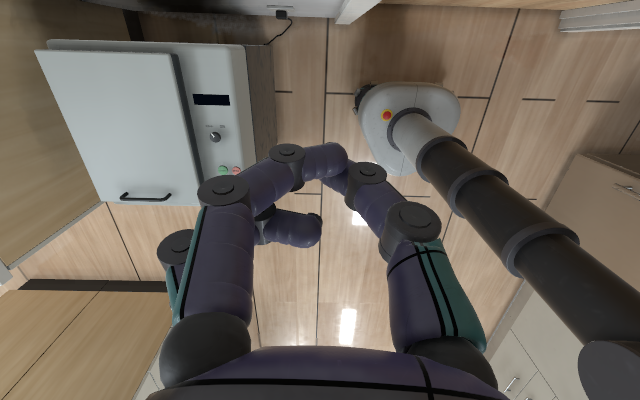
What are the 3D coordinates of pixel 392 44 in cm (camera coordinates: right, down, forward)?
(32.1, -68.8, 117.3)

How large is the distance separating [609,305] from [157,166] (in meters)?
0.90

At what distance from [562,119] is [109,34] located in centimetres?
203.8

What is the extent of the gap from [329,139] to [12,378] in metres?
2.01

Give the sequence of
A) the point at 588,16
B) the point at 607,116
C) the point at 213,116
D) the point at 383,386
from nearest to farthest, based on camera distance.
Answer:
the point at 383,386 < the point at 213,116 < the point at 588,16 < the point at 607,116

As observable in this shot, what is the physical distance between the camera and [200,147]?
0.72 meters

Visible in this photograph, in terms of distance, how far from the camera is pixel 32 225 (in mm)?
719

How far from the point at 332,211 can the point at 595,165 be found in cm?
132.4

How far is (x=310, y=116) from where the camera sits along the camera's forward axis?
132.8cm

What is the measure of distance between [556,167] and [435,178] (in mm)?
1266

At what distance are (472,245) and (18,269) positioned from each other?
311.6 centimetres

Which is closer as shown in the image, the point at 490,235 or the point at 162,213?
the point at 490,235

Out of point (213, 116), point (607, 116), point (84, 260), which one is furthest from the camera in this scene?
point (84, 260)

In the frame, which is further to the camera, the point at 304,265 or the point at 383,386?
the point at 304,265

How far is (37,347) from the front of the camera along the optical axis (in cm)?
147.4

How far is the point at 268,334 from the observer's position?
2.23m

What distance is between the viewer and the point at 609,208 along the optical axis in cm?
122.0

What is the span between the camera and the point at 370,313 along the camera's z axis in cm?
209.2

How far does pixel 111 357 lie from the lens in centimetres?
143.9

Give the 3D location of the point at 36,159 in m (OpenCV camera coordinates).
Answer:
(-0.776, -0.111, 0.725)

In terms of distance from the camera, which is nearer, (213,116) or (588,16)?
(213,116)

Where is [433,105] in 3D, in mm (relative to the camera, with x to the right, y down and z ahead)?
(452, -376, 1054)

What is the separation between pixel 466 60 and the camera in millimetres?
1205
